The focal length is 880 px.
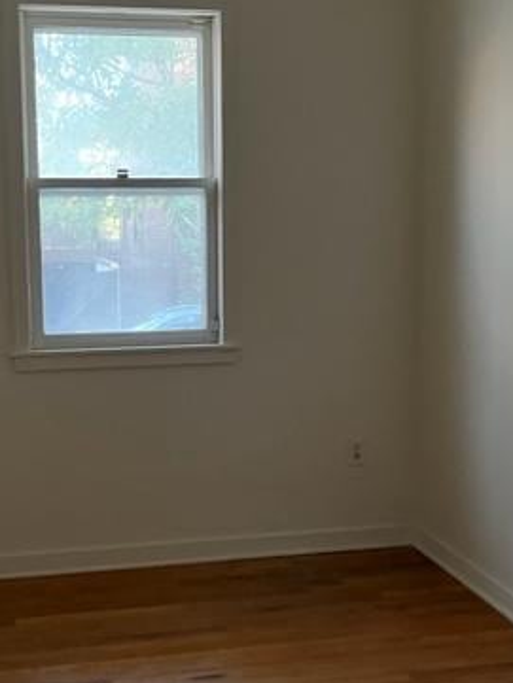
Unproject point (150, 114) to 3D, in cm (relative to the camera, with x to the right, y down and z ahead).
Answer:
(-43, -92, 353)

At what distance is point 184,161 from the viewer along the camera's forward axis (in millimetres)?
3593

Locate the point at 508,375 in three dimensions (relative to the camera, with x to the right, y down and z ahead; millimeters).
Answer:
(901, 121, 3235)

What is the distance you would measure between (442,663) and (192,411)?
4.52 ft

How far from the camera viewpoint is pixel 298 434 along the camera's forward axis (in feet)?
12.5

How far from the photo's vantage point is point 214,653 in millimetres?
2940

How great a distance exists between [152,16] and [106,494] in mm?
1951

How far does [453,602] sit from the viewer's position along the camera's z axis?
338 cm

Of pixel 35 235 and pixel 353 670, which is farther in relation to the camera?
pixel 35 235

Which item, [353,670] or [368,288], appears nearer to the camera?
[353,670]

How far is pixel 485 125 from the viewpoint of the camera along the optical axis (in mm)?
3316

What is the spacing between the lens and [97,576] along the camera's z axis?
3.57 metres

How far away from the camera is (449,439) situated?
3.68 meters

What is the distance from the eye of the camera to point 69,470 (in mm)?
3571

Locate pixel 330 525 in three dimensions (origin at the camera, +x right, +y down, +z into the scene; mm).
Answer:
(320, 804, 3900)

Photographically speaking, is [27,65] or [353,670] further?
[27,65]

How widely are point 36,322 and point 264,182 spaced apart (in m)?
1.09

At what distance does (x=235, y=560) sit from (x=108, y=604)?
65cm

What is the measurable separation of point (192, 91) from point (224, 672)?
7.28ft

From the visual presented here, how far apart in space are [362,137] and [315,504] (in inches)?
62.4

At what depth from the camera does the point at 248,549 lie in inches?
149
